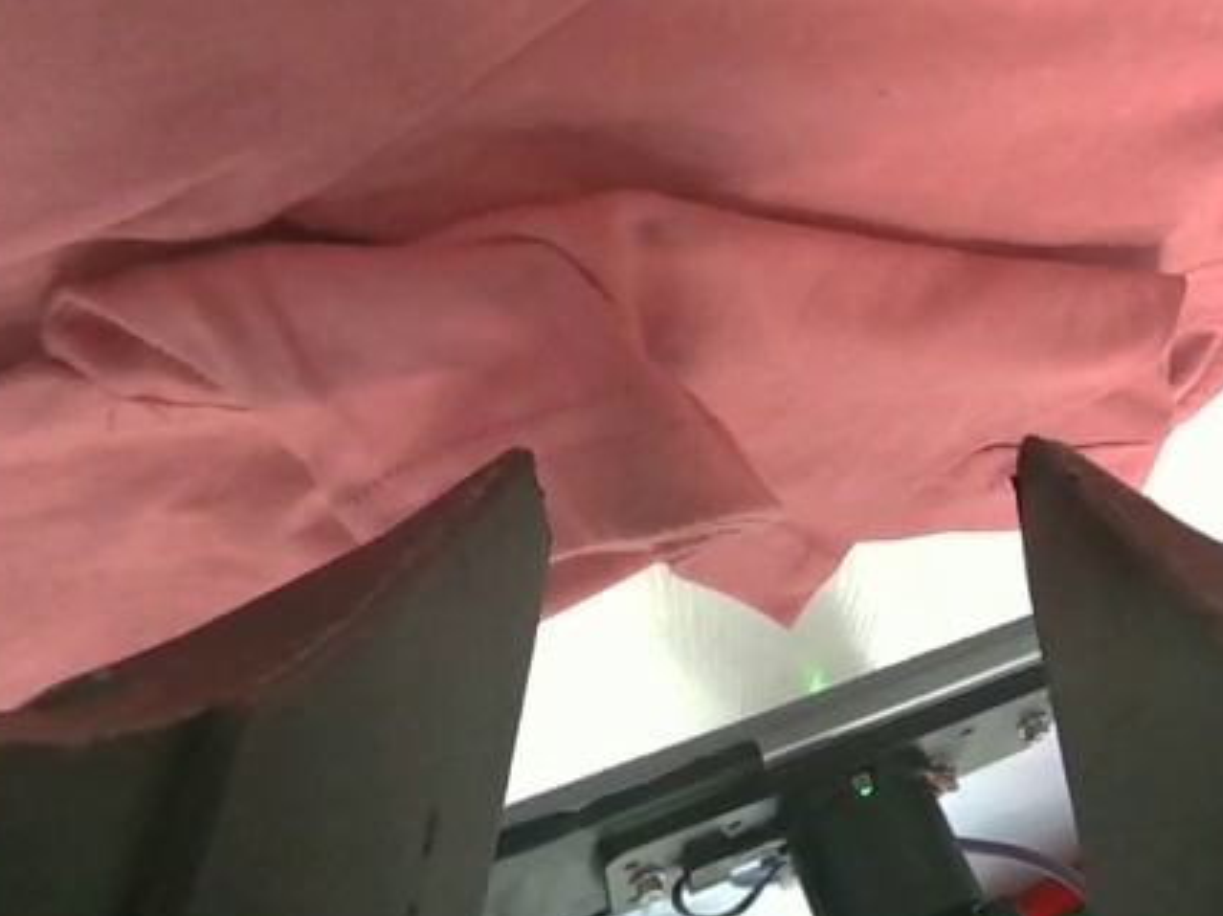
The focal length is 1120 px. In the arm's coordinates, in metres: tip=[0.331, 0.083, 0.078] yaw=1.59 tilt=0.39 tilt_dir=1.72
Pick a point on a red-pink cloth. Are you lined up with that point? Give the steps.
Red-pink cloth: pixel (750, 73)
Where the gripper would land: (656, 231)
Offset right in the image ≈ 0.021 m
Offset up in the image ≈ 0.018 m
Image right, in the arm's axes = (cos(yaw), sin(yaw)) = (cos(1.59), sin(1.59)) = (-0.019, 1.000)
Image up, in the arm's axes = (-sin(yaw), cos(yaw)) = (-1.000, -0.019)
Move = offset right × image right + offset up × image up = 0.021 × (-0.019, 1.000) + 0.018 × (-1.000, -0.019) = (-0.018, 0.021) m
Goal = tip + move = (0.331, 0.083) + (-0.018, 0.021) = (0.313, 0.104) m
Length of the move = √((-0.018)² + 0.021²) = 0.028 m
Lined up (within 0.02 m)? 0.028 ≥ 0.02, so no
